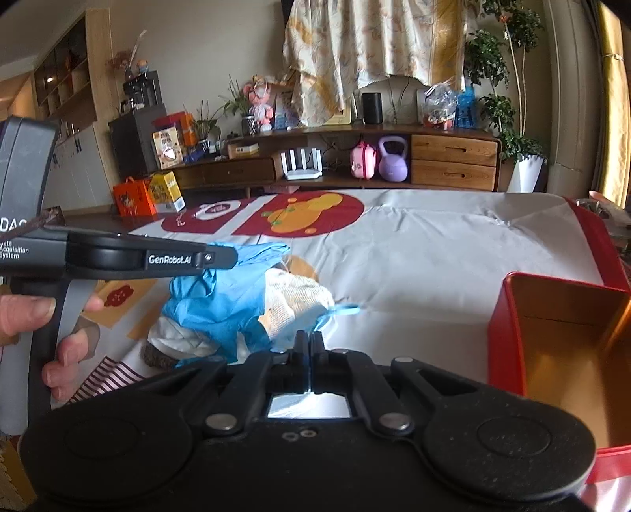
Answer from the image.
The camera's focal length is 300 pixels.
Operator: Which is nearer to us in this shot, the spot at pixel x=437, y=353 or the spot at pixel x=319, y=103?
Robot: the spot at pixel x=437, y=353
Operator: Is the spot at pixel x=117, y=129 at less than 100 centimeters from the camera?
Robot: no
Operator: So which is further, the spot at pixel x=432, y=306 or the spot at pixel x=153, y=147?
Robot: the spot at pixel x=153, y=147
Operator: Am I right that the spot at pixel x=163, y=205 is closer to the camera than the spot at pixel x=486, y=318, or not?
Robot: no
